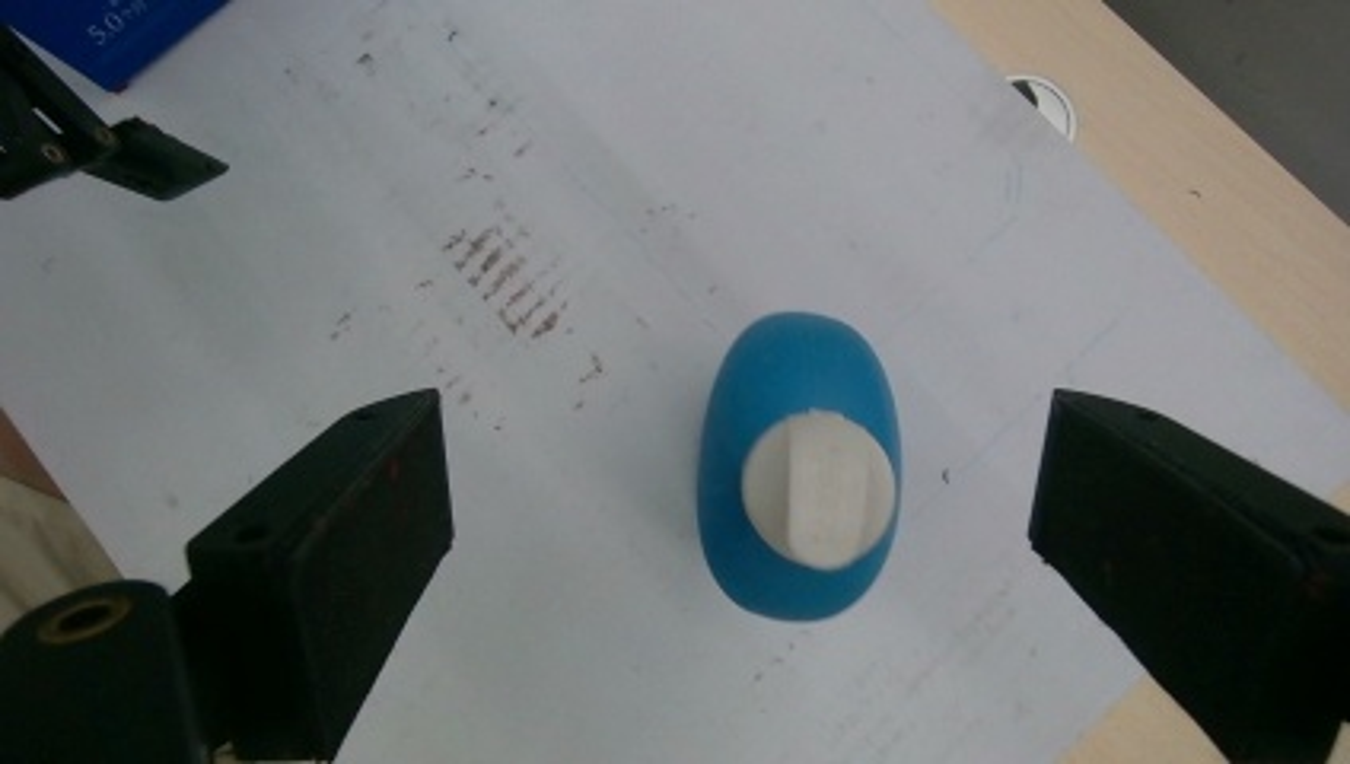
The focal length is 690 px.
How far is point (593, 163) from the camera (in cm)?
36.2
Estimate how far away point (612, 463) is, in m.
0.341
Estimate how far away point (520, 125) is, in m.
0.366
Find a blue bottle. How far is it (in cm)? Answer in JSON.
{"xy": [800, 456], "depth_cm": 14.7}
